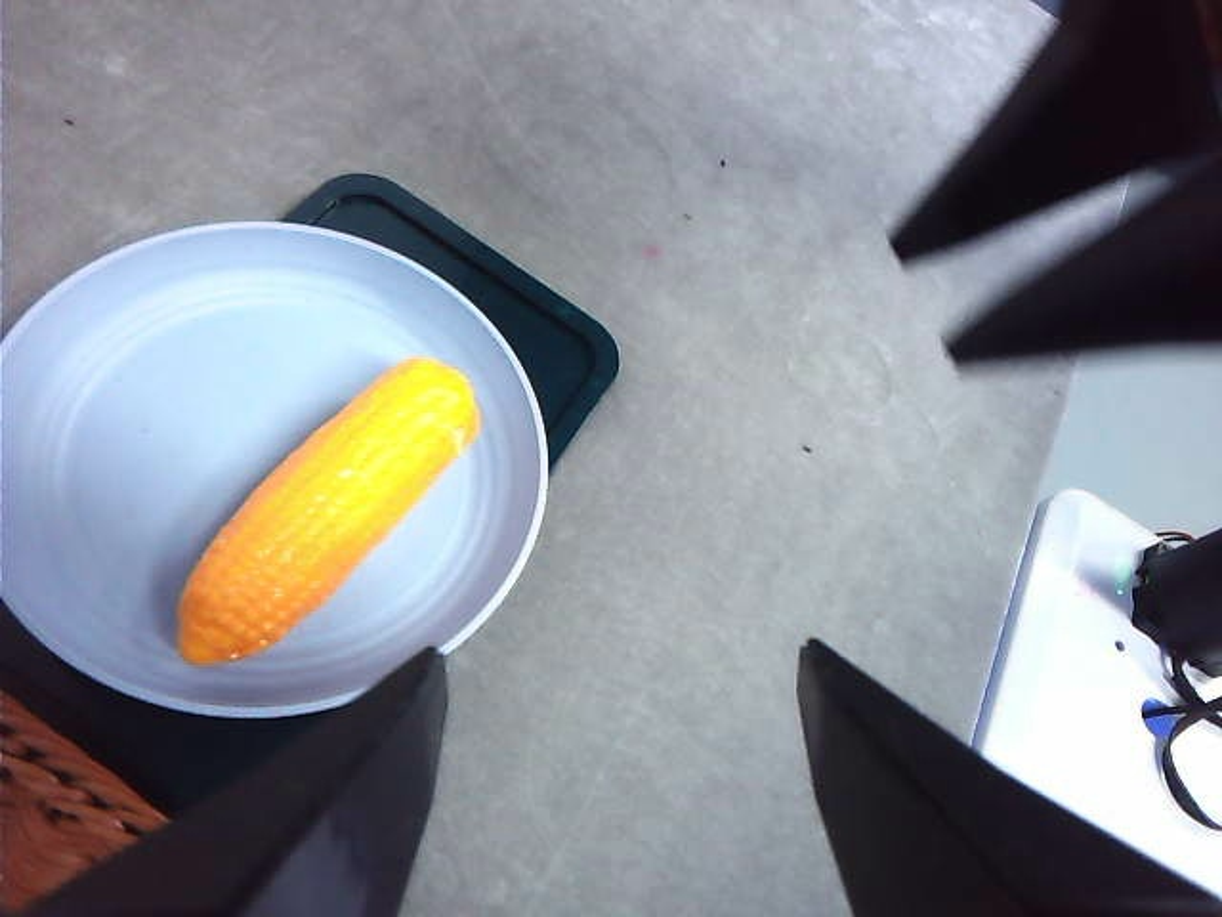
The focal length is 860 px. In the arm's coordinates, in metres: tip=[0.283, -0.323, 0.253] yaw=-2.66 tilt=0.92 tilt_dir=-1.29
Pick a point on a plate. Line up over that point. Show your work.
Plate: at (172, 371)
Where the gripper would land: (466, 859)
Gap right in the picture ≈ -0.136 m
Gap up in the picture ≈ 0.173 m
Picture right, in the arm's axes = (cos(yaw), sin(yaw)) = (cos(-2.66), sin(-2.66)) = (-0.886, -0.463)
Picture up, in the arm's axes = (-sin(yaw), cos(yaw)) = (0.463, -0.886)
Move = gap right × picture right + gap up × picture up = -0.136 × (-0.886, -0.463) + 0.173 × (0.463, -0.886) = (0.201, -0.090) m
New position = tip + move = (0.283, -0.323) + (0.201, -0.090) = (0.484, -0.413) m
Length of the move = √(0.201² + (-0.090)²) = 0.220 m
Lined up before moving (within 0.02 m)? 0.220 ≥ 0.02, so no
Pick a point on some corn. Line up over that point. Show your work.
Corn: at (350, 482)
Where the gripper would land: (466, 859)
Gap right in the picture ≈ -0.059 m
Gap up in the picture ≈ 0.119 m
Picture right, in the arm's axes = (cos(yaw), sin(yaw)) = (cos(-2.66), sin(-2.66)) = (-0.886, -0.463)
Picture up, in the arm's axes = (-sin(yaw), cos(yaw)) = (0.463, -0.886)
Move = gap right × picture right + gap up × picture up = -0.059 × (-0.886, -0.463) + 0.119 × (0.463, -0.886) = (0.107, -0.078) m
New position = tip + move = (0.283, -0.323) + (0.107, -0.078) = (0.390, -0.401) m
Length of the move = √(0.107² + (-0.078)²) = 0.132 m
Lined up before moving (within 0.02 m)? 0.132 ≥ 0.02, so no
